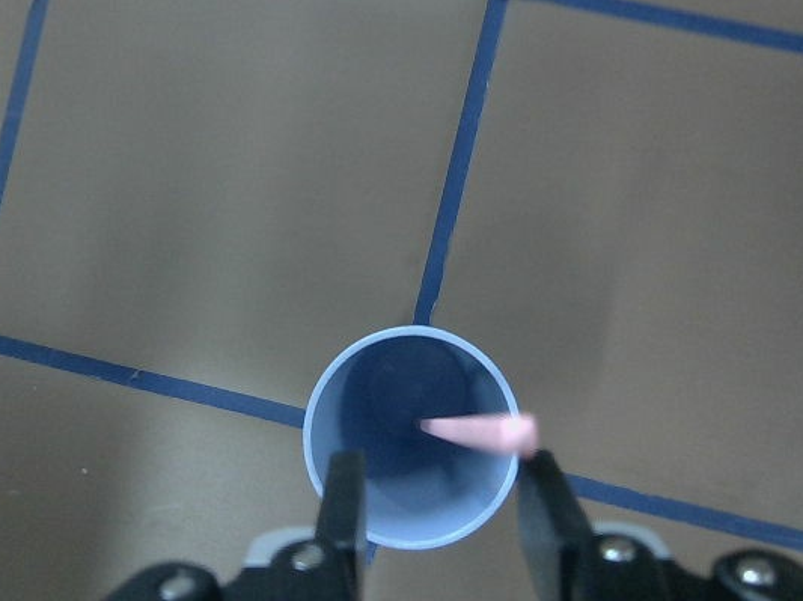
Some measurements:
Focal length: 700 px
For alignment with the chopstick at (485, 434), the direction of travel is right.
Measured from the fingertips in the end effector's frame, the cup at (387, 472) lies 1.3 cm to the left, 6.4 cm down and 14.9 cm forward.
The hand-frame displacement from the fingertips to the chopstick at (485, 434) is 2.9 cm to the right, 3.9 cm down and 13.1 cm forward.
